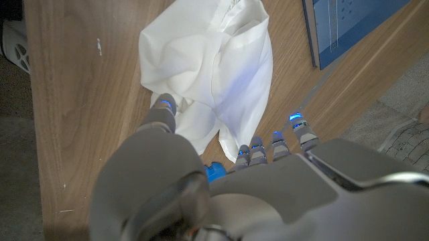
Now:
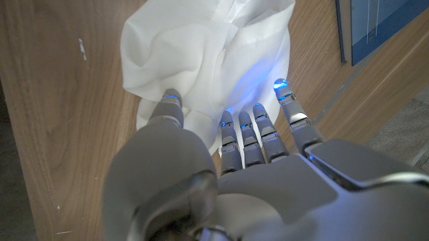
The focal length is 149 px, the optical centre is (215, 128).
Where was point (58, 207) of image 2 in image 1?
[64, 185]
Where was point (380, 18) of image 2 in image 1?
[339, 33]
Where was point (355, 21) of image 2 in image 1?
[320, 34]
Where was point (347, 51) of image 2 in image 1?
[316, 57]
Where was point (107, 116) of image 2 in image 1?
[115, 103]
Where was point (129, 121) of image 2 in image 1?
[133, 109]
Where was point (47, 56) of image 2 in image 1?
[70, 51]
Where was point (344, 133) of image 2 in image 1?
[320, 129]
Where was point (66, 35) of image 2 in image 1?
[87, 35]
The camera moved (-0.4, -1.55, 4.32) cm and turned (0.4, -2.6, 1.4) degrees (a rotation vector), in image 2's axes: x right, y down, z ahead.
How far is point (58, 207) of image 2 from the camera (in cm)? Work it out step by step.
In image 1: (64, 185)
Lens distortion: small, but non-square pixels can throw off triangulation
Depth ≈ 26.5 cm
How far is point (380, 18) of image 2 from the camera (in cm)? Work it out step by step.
In image 1: (339, 33)
Lens distortion: small, but non-square pixels can throw off triangulation
Depth ≈ 20.4 cm
